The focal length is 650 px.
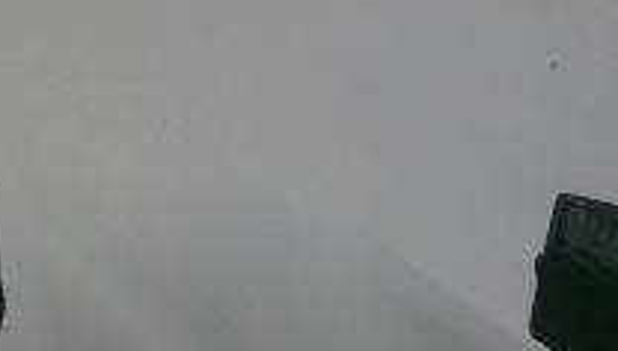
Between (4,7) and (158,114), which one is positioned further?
(4,7)

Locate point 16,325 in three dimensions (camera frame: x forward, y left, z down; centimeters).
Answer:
(14.0, 6.8, 3.5)

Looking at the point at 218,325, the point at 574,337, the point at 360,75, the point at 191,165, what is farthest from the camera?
the point at 360,75

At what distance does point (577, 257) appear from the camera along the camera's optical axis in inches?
3.50

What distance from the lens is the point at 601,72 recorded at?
235 millimetres

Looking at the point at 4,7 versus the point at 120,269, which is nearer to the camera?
the point at 120,269

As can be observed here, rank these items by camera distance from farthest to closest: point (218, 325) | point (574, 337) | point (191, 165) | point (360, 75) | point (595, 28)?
point (595, 28), point (360, 75), point (191, 165), point (218, 325), point (574, 337)

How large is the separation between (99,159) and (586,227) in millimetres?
131

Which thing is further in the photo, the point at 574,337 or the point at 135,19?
the point at 135,19

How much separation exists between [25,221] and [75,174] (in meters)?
0.020

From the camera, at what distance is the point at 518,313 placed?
165 mm

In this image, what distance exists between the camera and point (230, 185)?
179 millimetres

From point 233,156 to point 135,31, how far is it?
0.067 metres

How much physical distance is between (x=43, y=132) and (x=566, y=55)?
0.177 meters

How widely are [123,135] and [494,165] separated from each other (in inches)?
4.28

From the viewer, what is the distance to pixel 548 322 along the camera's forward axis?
0.095m

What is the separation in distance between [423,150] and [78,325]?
111 millimetres

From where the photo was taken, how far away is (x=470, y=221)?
0.183 meters

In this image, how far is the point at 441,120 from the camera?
209 mm

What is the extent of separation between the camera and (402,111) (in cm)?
20.9

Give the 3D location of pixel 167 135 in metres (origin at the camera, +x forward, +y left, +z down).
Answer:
(0.188, 0.042, -0.012)

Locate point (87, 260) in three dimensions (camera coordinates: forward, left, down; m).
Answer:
(0.155, 0.055, 0.021)

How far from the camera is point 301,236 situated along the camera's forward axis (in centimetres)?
17.1
